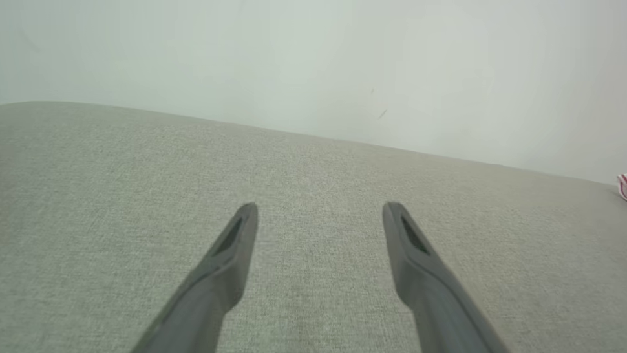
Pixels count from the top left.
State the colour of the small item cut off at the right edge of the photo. It is red and white.
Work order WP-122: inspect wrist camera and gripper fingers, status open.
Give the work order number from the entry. The work order number is WP-122.
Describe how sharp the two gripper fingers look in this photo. The gripper fingers look soft and slightly out of focus.
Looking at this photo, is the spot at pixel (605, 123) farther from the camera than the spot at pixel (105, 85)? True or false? true
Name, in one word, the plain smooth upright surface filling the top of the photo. Wall
